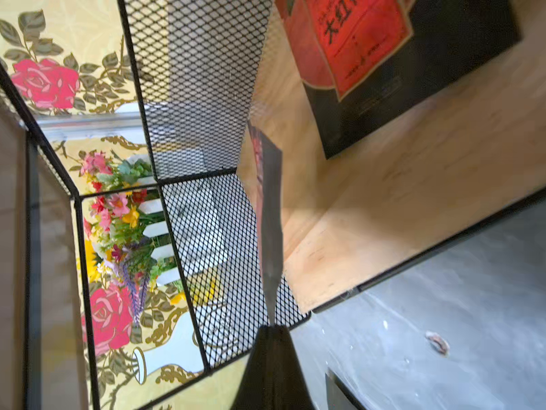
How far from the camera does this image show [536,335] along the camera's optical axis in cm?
8.1

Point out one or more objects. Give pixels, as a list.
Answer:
- tea bag [269,213]

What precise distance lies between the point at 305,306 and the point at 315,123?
12.6 centimetres

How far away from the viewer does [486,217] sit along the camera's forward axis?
0.074 m

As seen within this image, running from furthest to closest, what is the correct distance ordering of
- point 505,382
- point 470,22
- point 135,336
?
point 135,336 > point 505,382 > point 470,22

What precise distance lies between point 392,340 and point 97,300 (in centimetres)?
57.0

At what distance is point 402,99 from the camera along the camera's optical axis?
8.6cm

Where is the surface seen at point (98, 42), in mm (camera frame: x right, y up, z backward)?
(-330, 286, -428)

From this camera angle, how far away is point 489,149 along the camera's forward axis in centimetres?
7.0

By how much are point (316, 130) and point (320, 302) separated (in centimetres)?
10.8

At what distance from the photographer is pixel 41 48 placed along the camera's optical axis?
0.401 m

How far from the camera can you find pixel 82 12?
386mm

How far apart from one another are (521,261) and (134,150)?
0.691 meters

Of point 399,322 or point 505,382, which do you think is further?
point 399,322

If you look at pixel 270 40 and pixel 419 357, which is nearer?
pixel 419 357

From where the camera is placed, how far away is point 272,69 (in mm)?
154

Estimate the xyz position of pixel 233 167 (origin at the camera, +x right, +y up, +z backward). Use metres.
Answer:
(-0.043, 0.039, -0.253)

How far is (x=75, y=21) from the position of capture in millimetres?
391
